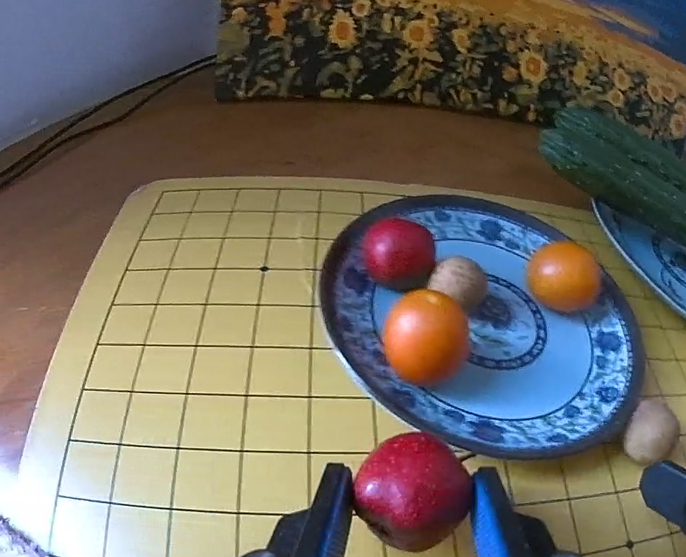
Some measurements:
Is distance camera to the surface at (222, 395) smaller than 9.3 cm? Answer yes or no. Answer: no
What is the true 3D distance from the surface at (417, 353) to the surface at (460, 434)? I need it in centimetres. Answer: 3.2 cm
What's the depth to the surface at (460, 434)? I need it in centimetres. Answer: 14.1 cm
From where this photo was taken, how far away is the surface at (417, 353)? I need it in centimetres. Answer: 14.5 cm
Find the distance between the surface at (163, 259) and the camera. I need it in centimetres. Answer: 21.0 cm
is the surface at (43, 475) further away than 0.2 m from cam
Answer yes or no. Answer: no
